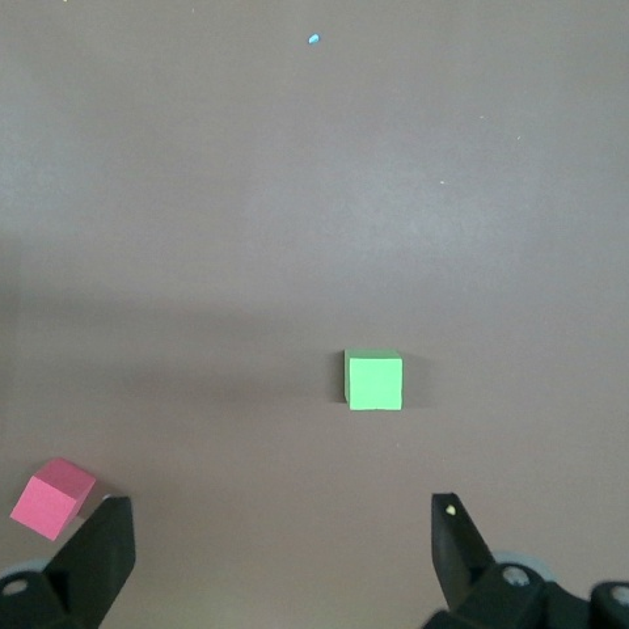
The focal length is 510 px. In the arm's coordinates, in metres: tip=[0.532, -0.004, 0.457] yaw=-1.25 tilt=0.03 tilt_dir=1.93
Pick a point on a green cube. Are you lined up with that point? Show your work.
Green cube: pixel (371, 370)
Spot straight below the gripper: (314, 321)
Gap right in the image ≈ 0.064 m
Gap up in the image ≈ -0.049 m
Image right, in the arm's axes = (cos(yaw), sin(yaw)) = (cos(-1.25), sin(-1.25)) = (0.315, -0.949)
Image up, in the arm's axes = (-sin(yaw), cos(yaw)) = (0.949, 0.315)
Move = gap right · image right + gap up · image up = 0.064 · (0.315, -0.949) + (-0.049) · (0.949, 0.315) = (-0.026, -0.076) m
New position = tip + move = (0.532, -0.004) + (-0.026, -0.076) = (0.506, -0.080) m
Distance to move = √((-0.026)² + (-0.076)²) = 0.080 m
Lined up (within 0.02 m)? 0.080 ≥ 0.02, so no
